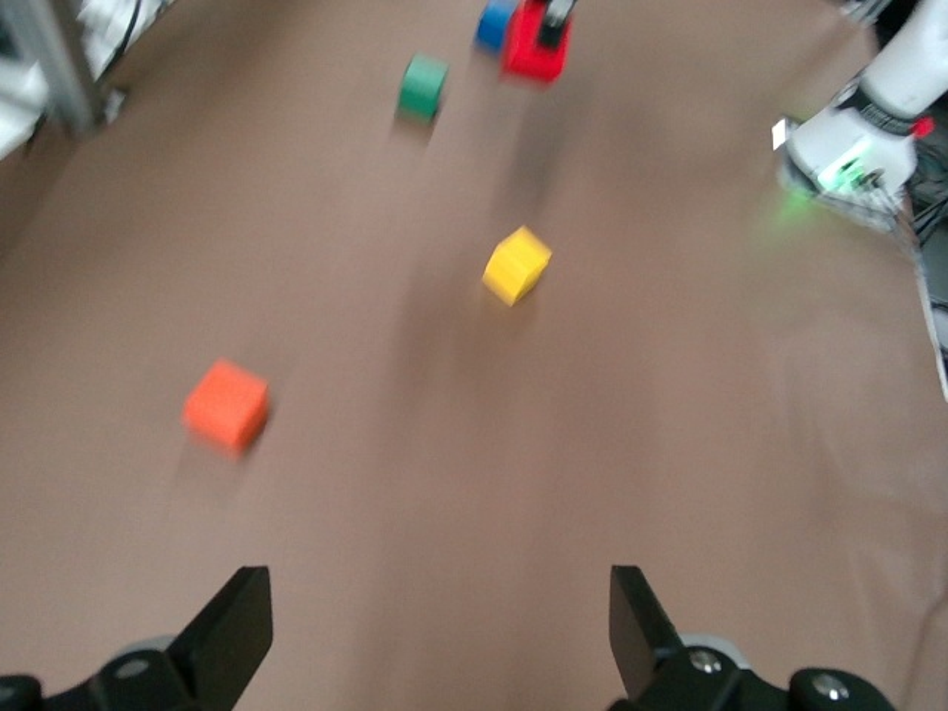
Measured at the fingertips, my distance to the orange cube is 38.6 centimeters.
